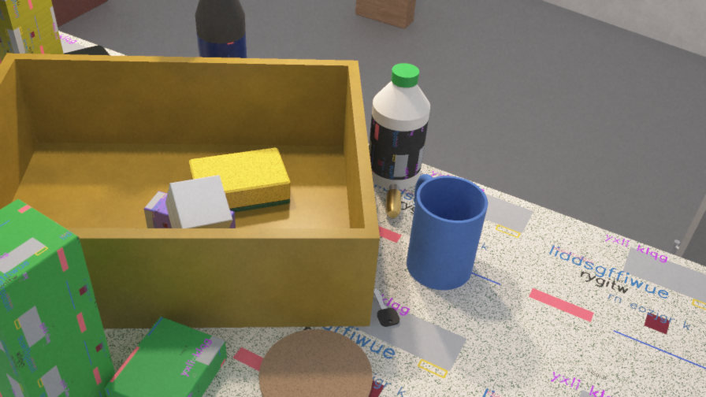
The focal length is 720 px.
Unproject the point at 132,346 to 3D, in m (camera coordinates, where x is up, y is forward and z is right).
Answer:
(-0.138, 0.669, -0.205)

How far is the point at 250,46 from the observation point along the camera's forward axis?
8.873ft

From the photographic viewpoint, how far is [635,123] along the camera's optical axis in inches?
97.04

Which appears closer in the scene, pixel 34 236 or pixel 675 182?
pixel 34 236

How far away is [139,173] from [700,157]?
2.030m

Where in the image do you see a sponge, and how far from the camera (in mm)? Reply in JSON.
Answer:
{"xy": [247, 178], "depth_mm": 806}

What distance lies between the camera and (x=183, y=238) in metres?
0.611

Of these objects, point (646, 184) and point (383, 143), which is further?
point (646, 184)

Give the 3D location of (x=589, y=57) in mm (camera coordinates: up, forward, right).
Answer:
(549, 2795, 919)

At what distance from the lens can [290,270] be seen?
0.645 m

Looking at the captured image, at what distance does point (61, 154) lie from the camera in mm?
871

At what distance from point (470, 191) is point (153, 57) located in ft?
1.293

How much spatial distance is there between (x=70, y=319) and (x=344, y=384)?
0.243 m

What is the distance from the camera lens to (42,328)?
1.708 feet

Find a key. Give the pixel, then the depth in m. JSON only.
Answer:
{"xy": [386, 313], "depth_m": 0.714}

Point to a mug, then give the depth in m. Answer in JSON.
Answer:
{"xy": [444, 239], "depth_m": 0.698}

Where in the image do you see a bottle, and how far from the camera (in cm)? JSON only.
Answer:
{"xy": [399, 129], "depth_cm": 80.4}

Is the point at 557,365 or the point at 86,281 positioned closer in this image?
the point at 86,281

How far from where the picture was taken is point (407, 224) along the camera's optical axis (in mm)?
818

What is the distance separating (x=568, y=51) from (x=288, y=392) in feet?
8.121

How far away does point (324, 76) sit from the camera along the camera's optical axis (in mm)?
848
